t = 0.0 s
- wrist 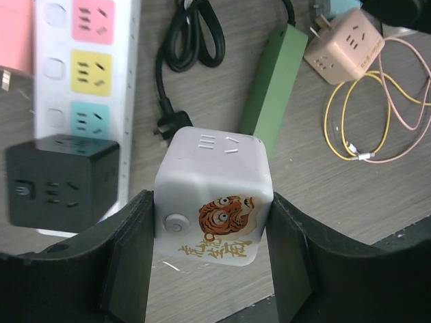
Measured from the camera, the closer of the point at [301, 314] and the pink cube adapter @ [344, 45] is the point at [301, 314].
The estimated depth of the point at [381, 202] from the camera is 0.397m.
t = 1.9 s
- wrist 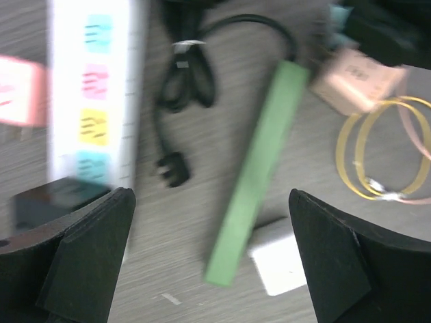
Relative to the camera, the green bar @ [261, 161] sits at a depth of 0.268m.
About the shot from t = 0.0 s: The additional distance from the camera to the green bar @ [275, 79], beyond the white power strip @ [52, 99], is 0.060m.
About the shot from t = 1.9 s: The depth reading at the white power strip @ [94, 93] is 0.245m.
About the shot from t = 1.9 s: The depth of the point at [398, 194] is 0.318m.
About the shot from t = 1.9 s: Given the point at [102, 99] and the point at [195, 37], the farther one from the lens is the point at [195, 37].
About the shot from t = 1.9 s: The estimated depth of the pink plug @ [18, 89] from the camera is 0.248m.
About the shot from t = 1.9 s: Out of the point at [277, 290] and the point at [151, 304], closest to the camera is the point at [277, 290].
